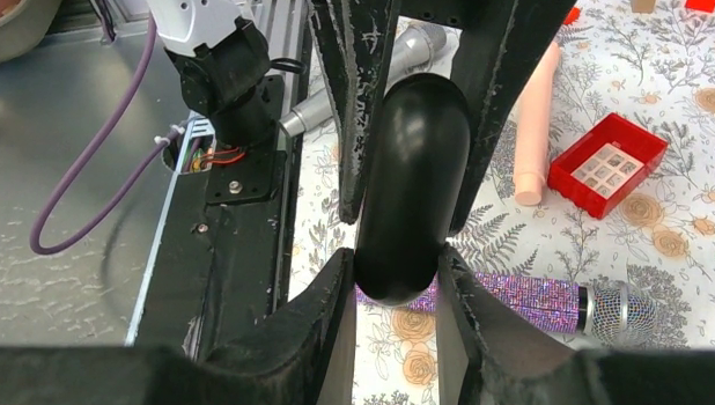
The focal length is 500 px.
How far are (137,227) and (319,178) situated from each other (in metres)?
0.198

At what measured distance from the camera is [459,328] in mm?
86

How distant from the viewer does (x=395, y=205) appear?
0.126 m

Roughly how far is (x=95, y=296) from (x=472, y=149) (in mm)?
473

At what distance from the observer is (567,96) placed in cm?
55.3

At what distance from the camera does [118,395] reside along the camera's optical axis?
0.033 meters

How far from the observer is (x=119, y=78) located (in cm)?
71.8

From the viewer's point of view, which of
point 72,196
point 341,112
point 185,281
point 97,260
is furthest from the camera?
point 72,196

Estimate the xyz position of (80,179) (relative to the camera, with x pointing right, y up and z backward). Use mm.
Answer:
(-320, 26, -606)

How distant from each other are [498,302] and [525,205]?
400 mm

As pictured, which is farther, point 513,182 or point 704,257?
point 513,182

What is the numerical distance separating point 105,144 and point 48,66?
9.20 inches

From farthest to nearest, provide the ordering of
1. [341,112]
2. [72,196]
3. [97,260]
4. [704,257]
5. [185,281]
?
[72,196] → [97,260] → [185,281] → [704,257] → [341,112]

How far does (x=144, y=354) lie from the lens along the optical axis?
3.5 cm

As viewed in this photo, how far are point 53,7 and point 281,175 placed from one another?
56.2 cm

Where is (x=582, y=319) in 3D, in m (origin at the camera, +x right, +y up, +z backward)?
(0.170, -0.089, -0.365)

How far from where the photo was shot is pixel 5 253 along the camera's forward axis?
0.556 metres

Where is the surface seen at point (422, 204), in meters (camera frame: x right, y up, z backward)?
(0.017, 0.000, -0.125)

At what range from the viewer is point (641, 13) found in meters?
0.620

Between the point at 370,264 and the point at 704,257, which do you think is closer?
the point at 370,264

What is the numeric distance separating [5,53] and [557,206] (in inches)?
31.67

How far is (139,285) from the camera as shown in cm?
49.9

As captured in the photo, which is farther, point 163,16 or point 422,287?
point 163,16
